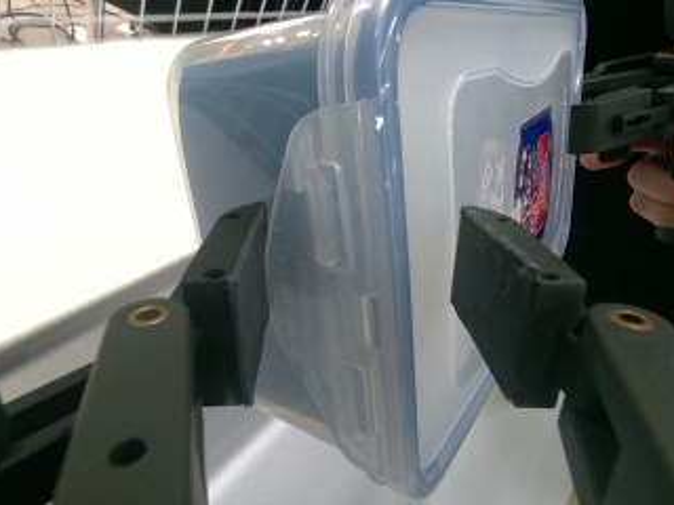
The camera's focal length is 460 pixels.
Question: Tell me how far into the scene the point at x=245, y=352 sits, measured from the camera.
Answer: 85 mm

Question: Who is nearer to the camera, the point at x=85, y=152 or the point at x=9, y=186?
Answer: The point at x=9, y=186

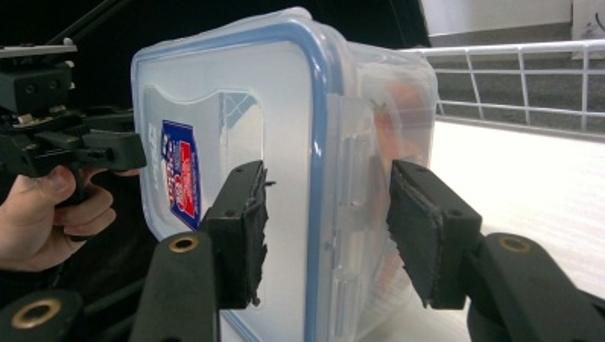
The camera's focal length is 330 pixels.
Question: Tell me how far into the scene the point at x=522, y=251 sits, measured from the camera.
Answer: 64 mm

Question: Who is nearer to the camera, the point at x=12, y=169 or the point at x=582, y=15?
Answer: The point at x=12, y=169

